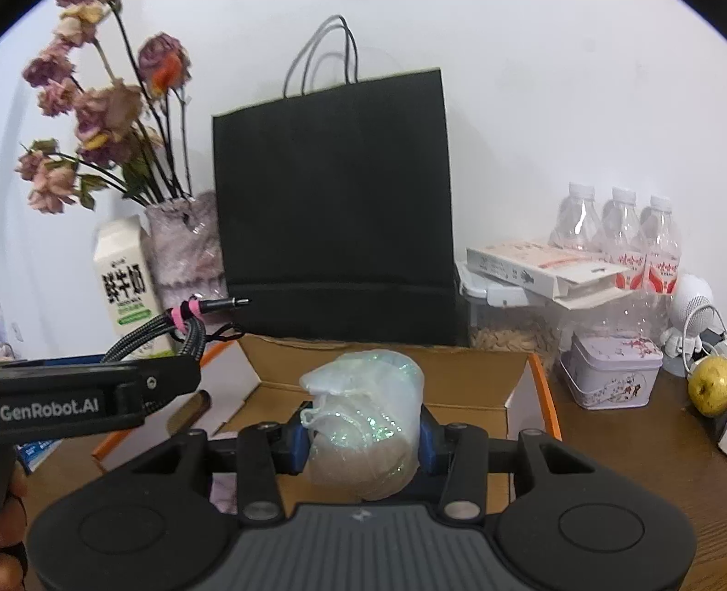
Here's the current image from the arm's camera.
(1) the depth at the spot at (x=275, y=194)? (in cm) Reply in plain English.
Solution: The depth of the spot at (x=275, y=194) is 32.8 cm.
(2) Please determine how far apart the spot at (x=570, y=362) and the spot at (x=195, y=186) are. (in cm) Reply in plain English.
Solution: The real-world distance between the spot at (x=570, y=362) and the spot at (x=195, y=186) is approximately 56.5 cm.
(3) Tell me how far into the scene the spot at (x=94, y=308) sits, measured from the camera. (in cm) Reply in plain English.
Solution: Measured from the camera, the spot at (x=94, y=308) is 62.9 cm away.
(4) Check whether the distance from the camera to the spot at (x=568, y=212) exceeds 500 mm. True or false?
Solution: false
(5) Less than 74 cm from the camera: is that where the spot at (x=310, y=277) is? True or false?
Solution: true
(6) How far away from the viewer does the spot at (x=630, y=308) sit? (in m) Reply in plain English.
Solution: The camera is separated from the spot at (x=630, y=308) by 0.323 m.
